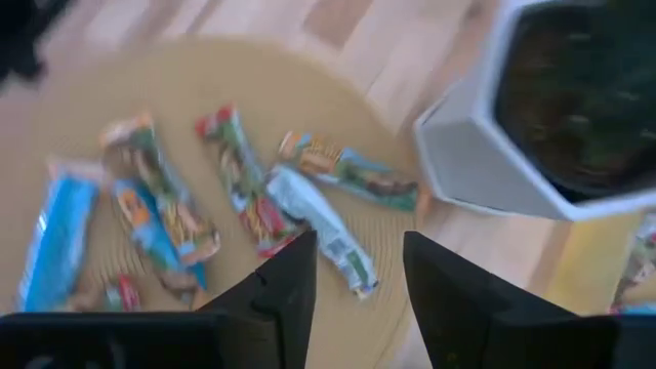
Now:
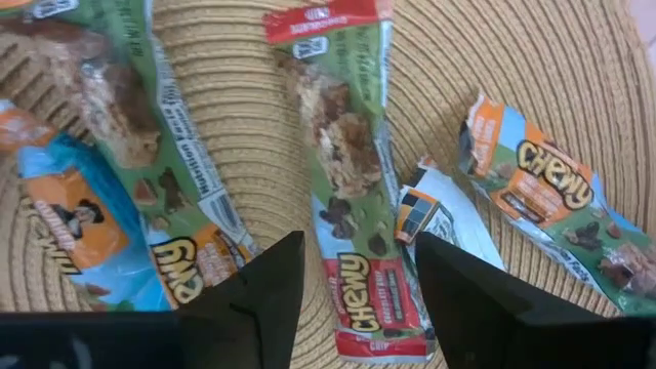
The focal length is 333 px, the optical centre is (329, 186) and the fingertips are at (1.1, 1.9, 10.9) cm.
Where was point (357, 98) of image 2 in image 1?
[231, 141]
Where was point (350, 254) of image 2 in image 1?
[247, 204]
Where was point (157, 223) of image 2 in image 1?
[161, 198]
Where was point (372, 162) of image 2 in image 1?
[241, 163]
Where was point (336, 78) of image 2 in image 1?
[222, 137]
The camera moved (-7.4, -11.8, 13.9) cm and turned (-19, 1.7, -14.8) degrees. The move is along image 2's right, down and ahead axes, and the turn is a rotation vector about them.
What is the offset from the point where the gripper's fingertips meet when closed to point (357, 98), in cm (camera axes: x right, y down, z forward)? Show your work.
Same point in image 1: (231, 141)
Lens distortion: small
Corrected for the turn = (231, 141) rotated by (19, -1.7, 14.8) degrees = (240, -11)
Disparity in x = 240 − 357 = -117 px
Pixels from centre = 240 − 329 = -89 px
Depth = (focal length × move right − pixels from centre × move ahead) ÷ disparity = (333 × (-7.4) − (-89) × 13.9) ÷ (-117) = (-2464.2 − (-1237.1)) ÷ (-117) = -1227.1 ÷ (-117) = 10.5 cm
Right of the camera = (x − centre x) × depth ÷ focal length = (357 − 329) × 10.5 ÷ 333 = 0.9 cm
Down from the camera = (y − centre y) × depth ÷ focal length = (98 − 186) × 10.5 ÷ 333 = -2.8 cm
From the fingertips = (right, down, depth) − fingertips = (0.9, -2.8, 10.5) − (1.1, 1.9, 10.9) = (-0.2, -4.7, -0.4) cm
Would the fingertips close on that exact spot? no
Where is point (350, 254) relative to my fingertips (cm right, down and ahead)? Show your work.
Same point in image 1: (247, 204)
Lens distortion: small
Corrected for the turn = (247, 204) rotated by (19, -1.7, 14.8) degrees = (245, 67)
Disparity in y = 67 − 254 = -187 px
Pixels from centre = 67 − 186 = -119 px
Depth = (focal length × move down − pixels from centre × move ahead) ÷ disparity = (333 × (-11.8) − (-119) × 13.9) ÷ (-187) = (-3929.4 − (-1654.1)) ÷ (-187) = -2275.3 ÷ (-187) = 12.2 cm
Right of the camera = (x − centre x) × depth ÷ focal length = (350 − 329) × 12.2 ÷ 333 = 0.8 cm
Down from the camera = (y − centre y) × depth ÷ focal length = (254 − 186) × 12.2 ÷ 333 = 2.5 cm
From the fingertips = (right, down, depth) − fingertips = (0.8, 2.5, 12.2) − (1.1, 1.9, 10.9) = (-0.3, 0.6, 1.3) cm
Would the fingertips close on that exact spot? maybe
